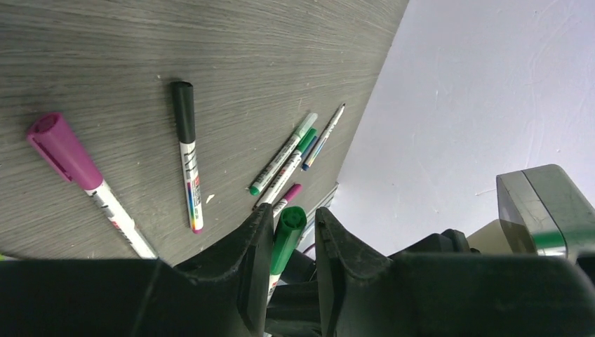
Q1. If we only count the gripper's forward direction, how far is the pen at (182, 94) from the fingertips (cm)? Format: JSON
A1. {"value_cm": 6.2}

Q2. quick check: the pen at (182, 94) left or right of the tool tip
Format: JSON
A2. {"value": "left"}

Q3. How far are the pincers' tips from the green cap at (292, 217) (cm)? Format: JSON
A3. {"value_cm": 1.6}

